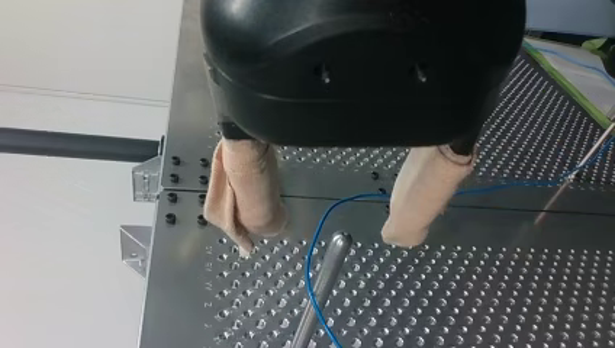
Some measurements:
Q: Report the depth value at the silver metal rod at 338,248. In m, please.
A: Roughly 0.244 meters from the viewpoint.
